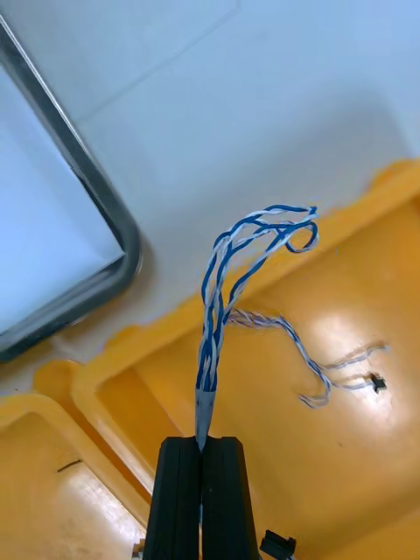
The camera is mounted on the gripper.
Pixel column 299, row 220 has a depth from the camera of 0.268 m.
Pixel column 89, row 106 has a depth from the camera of 0.248 m.
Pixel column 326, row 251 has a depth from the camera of 0.275 m.
